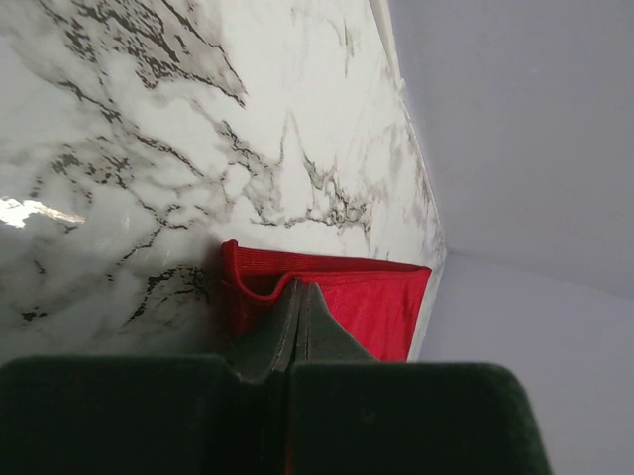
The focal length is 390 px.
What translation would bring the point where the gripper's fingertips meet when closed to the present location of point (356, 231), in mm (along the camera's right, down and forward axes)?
(26, -25, 59)

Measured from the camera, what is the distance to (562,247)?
487 mm

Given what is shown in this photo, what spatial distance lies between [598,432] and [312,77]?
76.4 centimetres

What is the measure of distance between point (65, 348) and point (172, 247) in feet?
0.097

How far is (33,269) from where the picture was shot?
2.49 inches

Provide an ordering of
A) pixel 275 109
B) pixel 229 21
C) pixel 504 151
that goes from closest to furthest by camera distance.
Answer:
pixel 229 21 → pixel 275 109 → pixel 504 151

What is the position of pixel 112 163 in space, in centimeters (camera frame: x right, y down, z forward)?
(-3.9, -1.5, 7.2)

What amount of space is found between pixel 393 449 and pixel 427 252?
466mm

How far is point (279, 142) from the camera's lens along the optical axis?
0.396ft

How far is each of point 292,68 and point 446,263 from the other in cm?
69.5

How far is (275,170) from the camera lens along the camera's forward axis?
0.403ft

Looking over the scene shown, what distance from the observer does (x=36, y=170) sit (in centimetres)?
6.0

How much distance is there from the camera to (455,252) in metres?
0.732

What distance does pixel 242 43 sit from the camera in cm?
9.5

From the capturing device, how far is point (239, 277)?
11.3 cm

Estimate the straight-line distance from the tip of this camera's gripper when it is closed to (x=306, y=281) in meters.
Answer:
0.008

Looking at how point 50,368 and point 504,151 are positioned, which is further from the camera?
point 504,151

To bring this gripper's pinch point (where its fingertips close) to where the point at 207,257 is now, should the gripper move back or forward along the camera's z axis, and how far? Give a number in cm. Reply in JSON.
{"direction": "back", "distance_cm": 4.6}

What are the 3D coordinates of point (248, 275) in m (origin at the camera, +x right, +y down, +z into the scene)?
(-0.022, 0.010, 0.122)

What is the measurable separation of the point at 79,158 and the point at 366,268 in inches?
7.45

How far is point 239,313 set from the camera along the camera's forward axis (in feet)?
0.384

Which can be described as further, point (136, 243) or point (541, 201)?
point (541, 201)

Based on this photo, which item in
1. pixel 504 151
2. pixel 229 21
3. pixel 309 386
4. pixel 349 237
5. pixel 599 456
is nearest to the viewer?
pixel 309 386

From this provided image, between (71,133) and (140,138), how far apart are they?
0.014 meters

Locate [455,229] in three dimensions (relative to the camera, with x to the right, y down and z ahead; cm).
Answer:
(19.3, -1.9, 55.1)

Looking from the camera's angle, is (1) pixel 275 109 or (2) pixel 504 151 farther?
(2) pixel 504 151

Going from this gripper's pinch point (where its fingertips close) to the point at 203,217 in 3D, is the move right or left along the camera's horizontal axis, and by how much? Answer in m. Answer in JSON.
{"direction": "left", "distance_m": 0.023}
